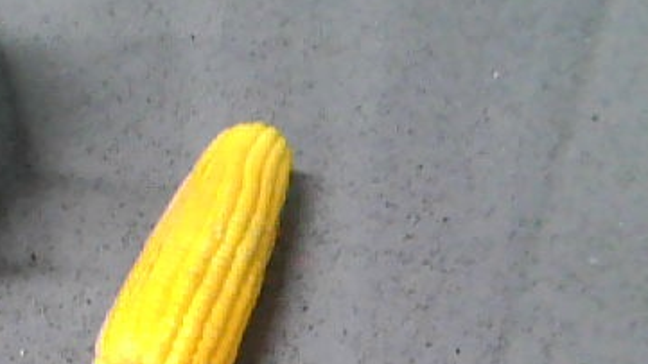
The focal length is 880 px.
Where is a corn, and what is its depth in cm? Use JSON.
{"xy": [175, 325], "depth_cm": 31.0}
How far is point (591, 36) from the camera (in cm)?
49.8
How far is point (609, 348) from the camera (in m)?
0.347
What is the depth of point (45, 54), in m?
0.522
